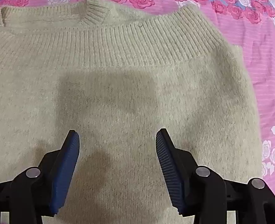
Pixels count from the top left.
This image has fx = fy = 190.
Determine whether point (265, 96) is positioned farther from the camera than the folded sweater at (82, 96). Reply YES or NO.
YES
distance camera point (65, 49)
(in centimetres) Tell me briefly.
The depth of point (65, 49) is 20.8 centimetres.
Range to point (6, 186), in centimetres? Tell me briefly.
Point (6, 186) is at a depth of 7.0 centimetres.
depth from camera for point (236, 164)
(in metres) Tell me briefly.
The z-distance from the camera to point (236, 164) is 0.163 metres.
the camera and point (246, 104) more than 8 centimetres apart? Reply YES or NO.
YES
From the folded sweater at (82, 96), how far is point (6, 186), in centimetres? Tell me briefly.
Straight-line distance, the folded sweater at (82, 96) to point (6, 186): 13.3 centimetres.
